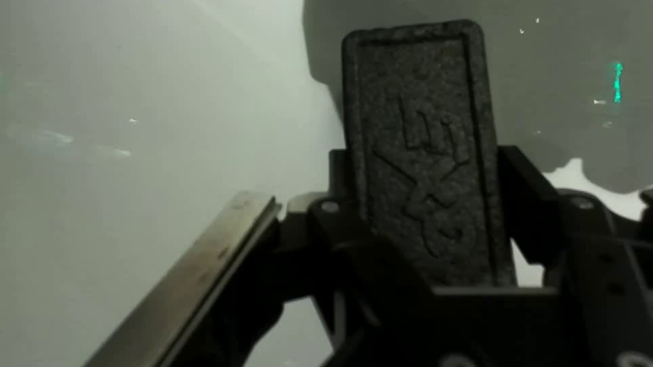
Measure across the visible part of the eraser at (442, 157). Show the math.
Real size ≈ 4.8 cm
Opposite edges: (352, 169), (496, 150)
Size in the image = sqrt((496 - 352)^2 + (169 - 150)^2) = 145 px
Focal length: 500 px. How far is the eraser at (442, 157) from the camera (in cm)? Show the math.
Distance from the camera = focal length * real size / size in the image = 500 * 4.8 / 145 = 16.6 cm
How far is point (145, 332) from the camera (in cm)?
8.3
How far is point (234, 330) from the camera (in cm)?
10.1
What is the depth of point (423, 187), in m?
0.156
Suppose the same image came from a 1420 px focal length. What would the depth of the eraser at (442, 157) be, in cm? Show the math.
Distance from the camera = focal length * real size / size in the image = 1420 * 4.8 / 145 = 47.0 cm
